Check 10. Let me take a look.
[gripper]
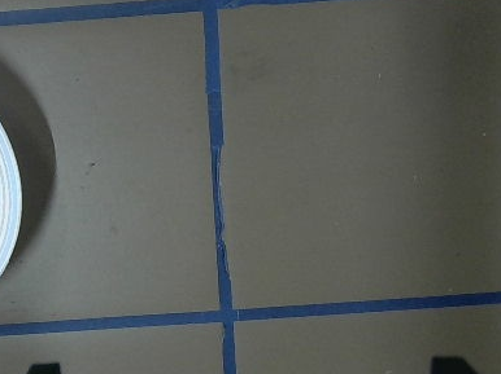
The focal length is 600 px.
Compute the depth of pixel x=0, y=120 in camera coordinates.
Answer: 420 millimeters.
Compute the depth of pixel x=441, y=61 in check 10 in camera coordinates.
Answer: 433 millimeters.
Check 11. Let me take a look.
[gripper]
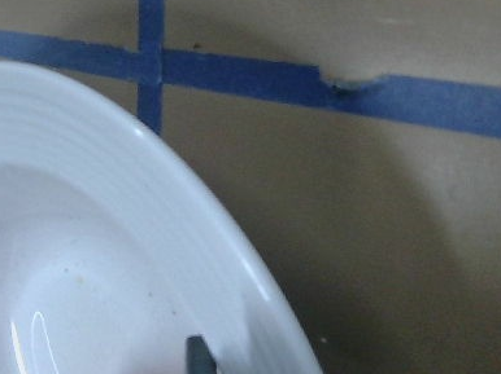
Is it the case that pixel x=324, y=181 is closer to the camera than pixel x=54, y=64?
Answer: Yes.
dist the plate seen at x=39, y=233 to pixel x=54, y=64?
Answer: 55 millimeters.
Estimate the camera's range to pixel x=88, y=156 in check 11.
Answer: 137 millimeters.
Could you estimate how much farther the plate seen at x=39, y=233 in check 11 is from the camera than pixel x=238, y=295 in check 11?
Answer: 69 millimeters.
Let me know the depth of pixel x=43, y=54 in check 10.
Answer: 409 millimeters.
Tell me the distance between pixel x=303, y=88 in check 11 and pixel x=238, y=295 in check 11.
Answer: 51 millimeters.
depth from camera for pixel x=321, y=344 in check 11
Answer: 152 millimeters.
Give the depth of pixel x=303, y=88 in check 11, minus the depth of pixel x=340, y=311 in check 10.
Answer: -344 millimeters.
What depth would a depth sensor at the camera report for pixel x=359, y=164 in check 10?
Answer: 450 millimeters.
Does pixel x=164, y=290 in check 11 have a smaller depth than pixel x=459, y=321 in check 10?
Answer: Yes.
